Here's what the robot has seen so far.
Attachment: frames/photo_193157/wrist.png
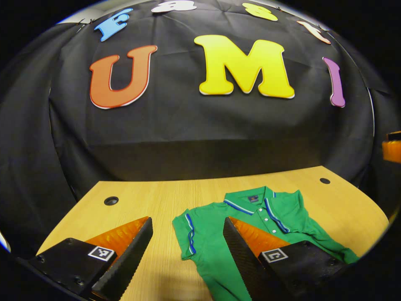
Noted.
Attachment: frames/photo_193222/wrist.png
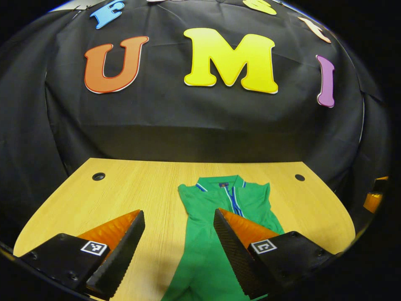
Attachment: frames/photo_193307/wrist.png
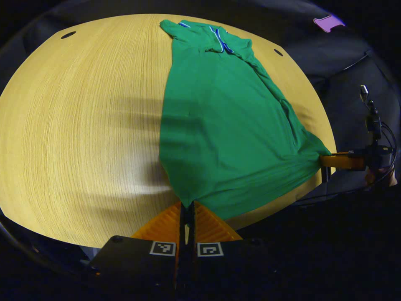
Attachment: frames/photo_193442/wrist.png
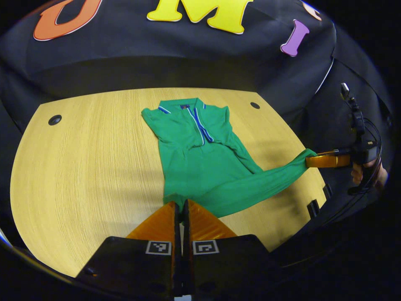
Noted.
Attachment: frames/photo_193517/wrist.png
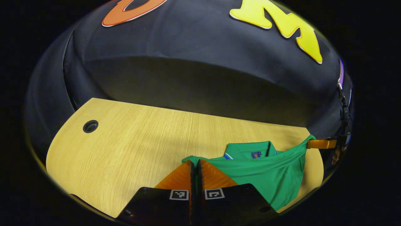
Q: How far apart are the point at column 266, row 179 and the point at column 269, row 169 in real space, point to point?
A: Roughly 1.3 inches.
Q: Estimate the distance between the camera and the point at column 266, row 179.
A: Depth: 5.3 inches.
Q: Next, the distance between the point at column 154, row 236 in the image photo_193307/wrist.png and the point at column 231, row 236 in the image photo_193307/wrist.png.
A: Close to 2.3 inches.
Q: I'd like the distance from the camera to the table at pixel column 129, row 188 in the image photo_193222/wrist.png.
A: Looks like 14.4 inches.
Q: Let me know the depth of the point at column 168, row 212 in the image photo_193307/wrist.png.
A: 4.5 inches or so.
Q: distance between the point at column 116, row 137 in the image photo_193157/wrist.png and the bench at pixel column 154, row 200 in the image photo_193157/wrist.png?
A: I get 10.4 inches.
